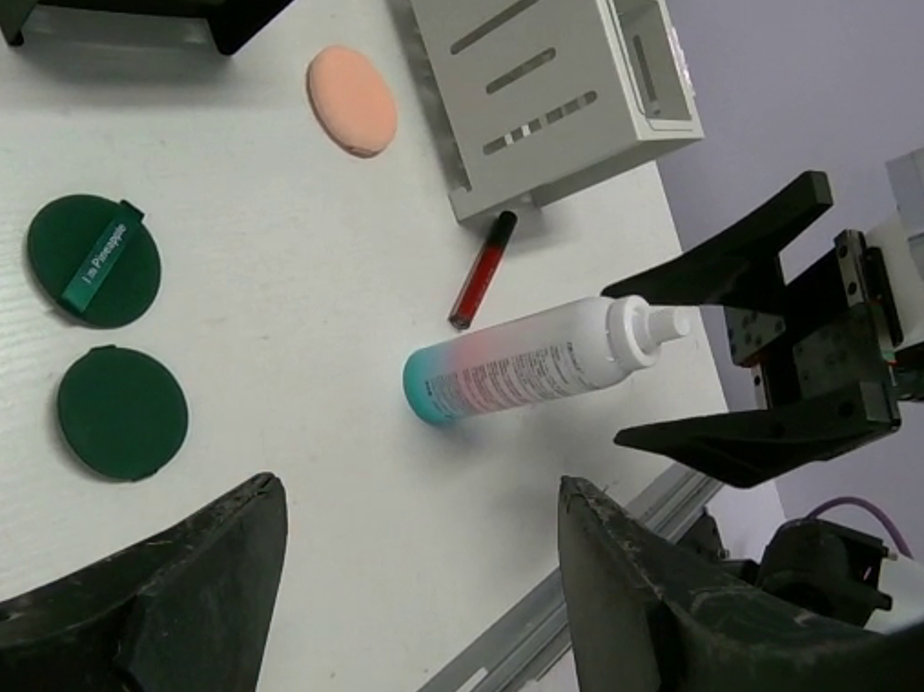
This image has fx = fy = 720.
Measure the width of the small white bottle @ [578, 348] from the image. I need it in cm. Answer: Roughly 4.2cm
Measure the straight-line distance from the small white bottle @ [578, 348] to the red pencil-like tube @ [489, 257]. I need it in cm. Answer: Roughly 15.9cm
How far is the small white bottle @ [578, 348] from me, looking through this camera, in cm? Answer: Roughly 32.8cm
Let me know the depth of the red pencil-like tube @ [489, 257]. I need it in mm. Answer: Roughly 466mm
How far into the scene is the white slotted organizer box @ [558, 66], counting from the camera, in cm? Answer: Roughly 39.3cm
